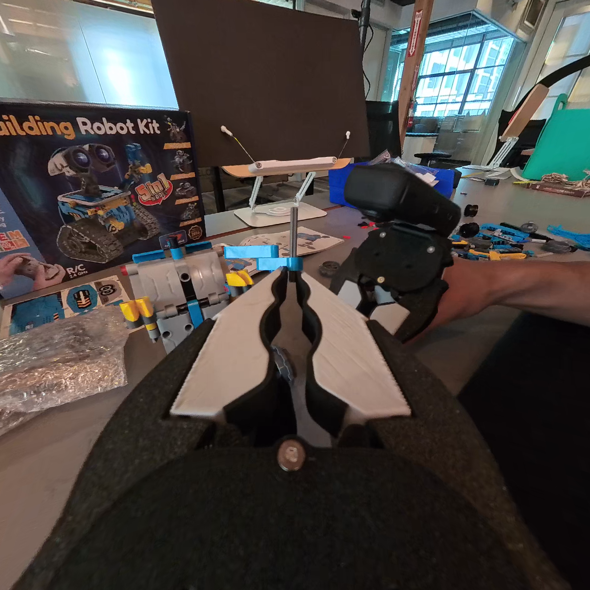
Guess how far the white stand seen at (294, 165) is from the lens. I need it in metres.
0.534 m
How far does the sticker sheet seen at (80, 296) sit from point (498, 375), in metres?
0.509 m
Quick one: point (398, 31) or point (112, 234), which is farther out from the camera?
point (398, 31)
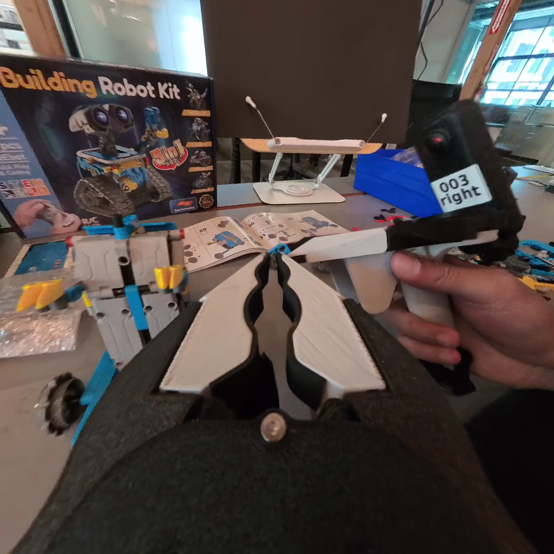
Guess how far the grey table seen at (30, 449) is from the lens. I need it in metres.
0.160 m
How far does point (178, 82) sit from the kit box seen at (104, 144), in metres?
0.144 m
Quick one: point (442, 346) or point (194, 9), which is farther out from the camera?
point (194, 9)
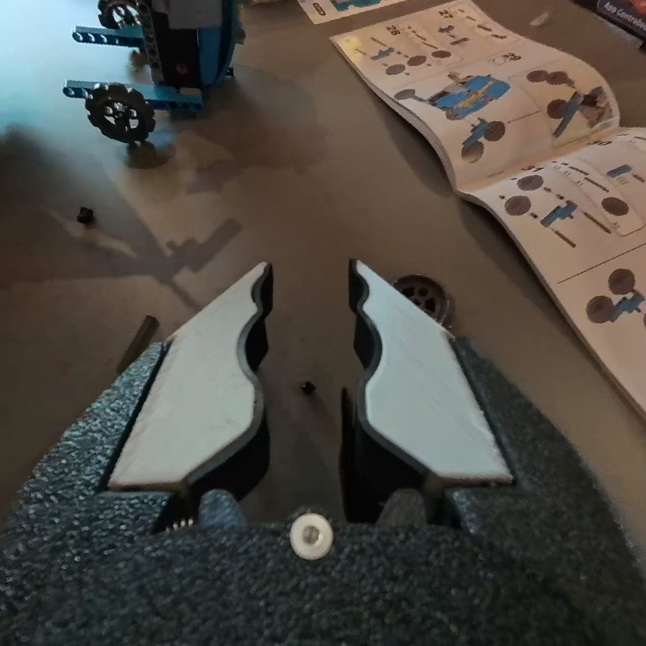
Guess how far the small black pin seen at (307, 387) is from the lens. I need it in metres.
0.174 m
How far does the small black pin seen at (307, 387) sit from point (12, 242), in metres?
0.201 m
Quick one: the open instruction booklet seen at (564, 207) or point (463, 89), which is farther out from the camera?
point (463, 89)
